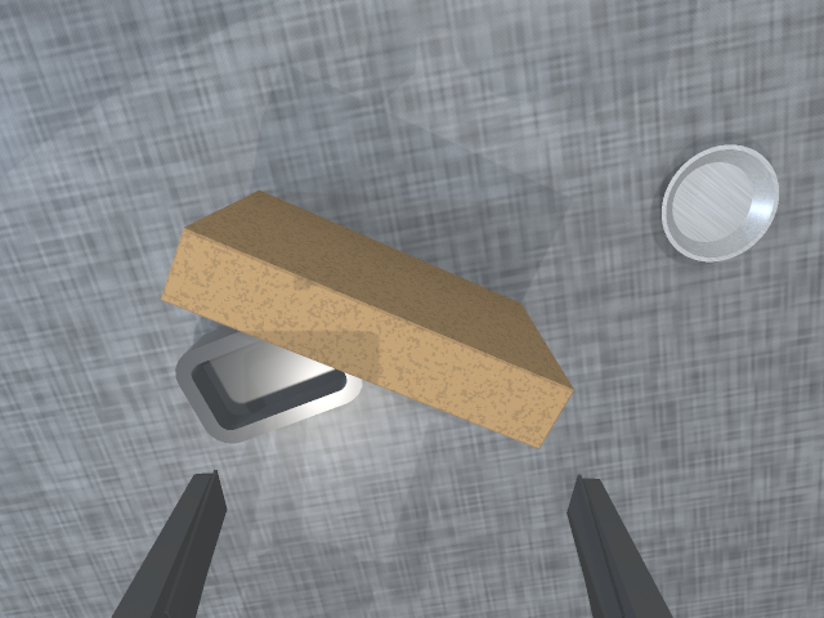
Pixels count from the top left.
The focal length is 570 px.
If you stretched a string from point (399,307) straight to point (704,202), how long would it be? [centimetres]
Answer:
16.7 cm
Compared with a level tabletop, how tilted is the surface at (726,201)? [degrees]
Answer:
0 deg
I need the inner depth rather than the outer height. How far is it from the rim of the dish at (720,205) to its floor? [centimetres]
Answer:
0.7 cm
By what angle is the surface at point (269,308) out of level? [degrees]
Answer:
0 deg
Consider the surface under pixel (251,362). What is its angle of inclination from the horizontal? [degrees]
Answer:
0 deg
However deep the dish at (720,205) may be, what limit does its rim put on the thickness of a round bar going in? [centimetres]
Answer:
4.9 cm
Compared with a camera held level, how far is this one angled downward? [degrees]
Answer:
71 deg
